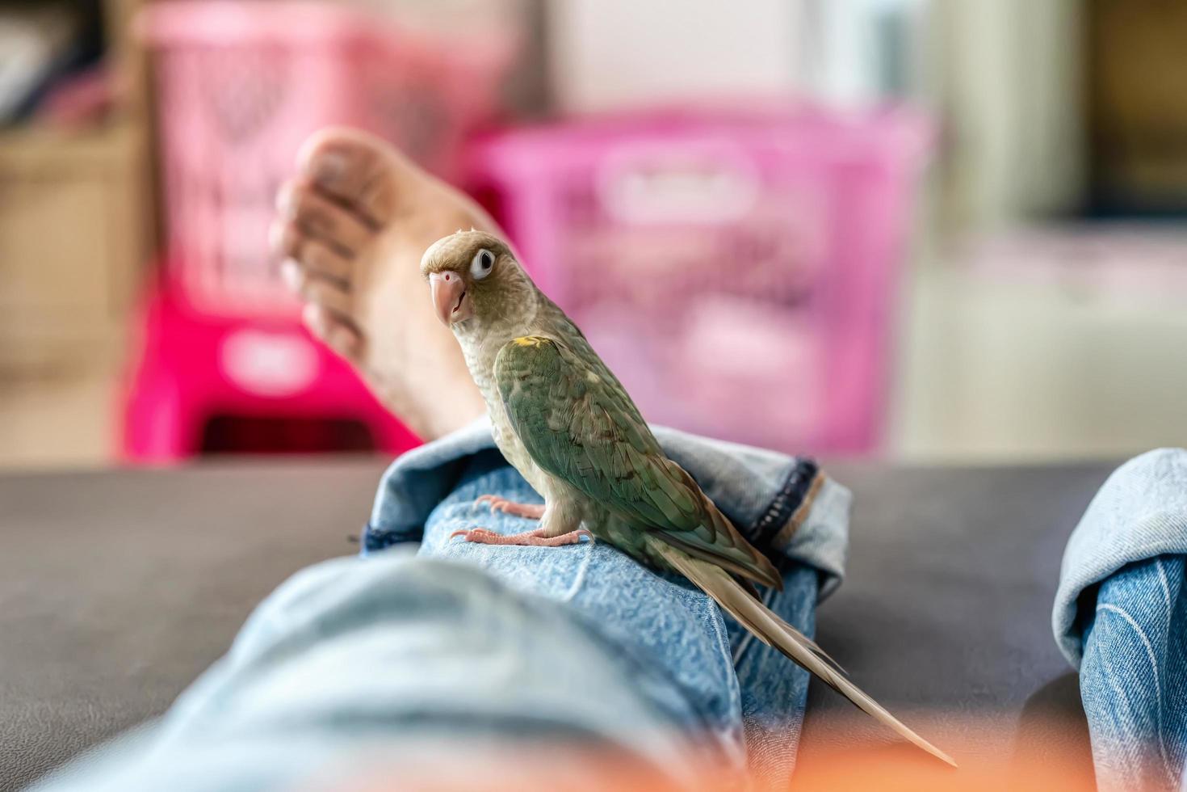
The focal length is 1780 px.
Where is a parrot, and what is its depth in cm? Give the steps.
Location: (601, 452)
Endpoints: (425, 253), (947, 761)
Apparent span = √((947 − 425)² + (761 − 253)²) = 728 px
True span ≈ 25.4 cm
Depth = focal length × true span ÷ apparent span = 1780 × 25.4 ÷ 728 = 62.1 cm
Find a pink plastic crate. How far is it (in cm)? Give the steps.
Location: (724, 260)
Endpoints: (475, 157), (891, 328)
Apparent span = √((891 − 475)² + (328 − 157)²) = 450 px
True span ≈ 40.9 cm
Depth = focal length × true span ÷ apparent span = 1780 × 40.9 ÷ 450 = 161.8 cm
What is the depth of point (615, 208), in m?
1.630
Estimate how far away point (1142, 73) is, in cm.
224.5
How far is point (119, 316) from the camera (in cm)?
194.9
